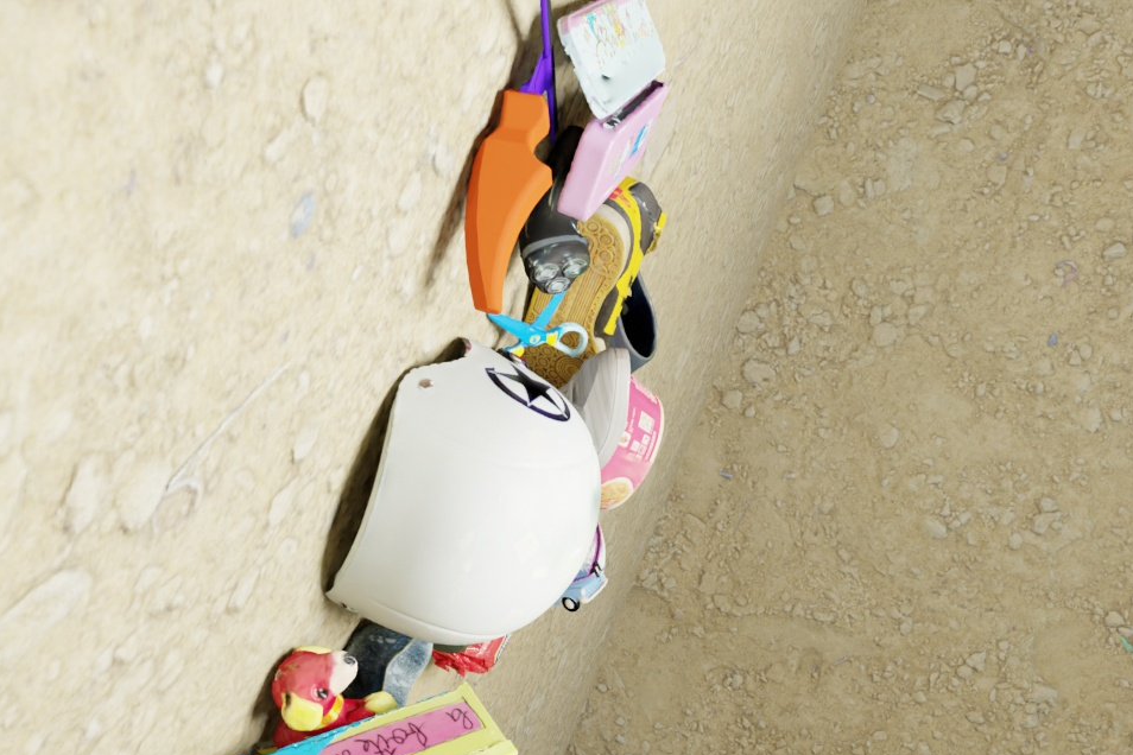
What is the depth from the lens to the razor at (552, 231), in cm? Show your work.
Opposite edges: (559, 135), (566, 289)
Physical size across the line of sight: about 12.6 cm
Apparent size = sqrt((566 - 559)^2 + (289 - 135)^2) = 154 px
Focal length: about 1090 px
Distance from the camera = focal length * physical size / apparent size = 1090 * 12.6 / 154 = 89.2 cm
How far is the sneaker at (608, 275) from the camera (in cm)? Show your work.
Opposite edges: (648, 186), (632, 369)
Physical size across the line of sight: about 17.4 cm
Apparent size = sqrt((648 - 632)^2 + (369 - 186)^2) = 184 px
Distance from the camera = focal length * physical size / apparent size = 1090 * 17.4 / 184 = 103.1 cm
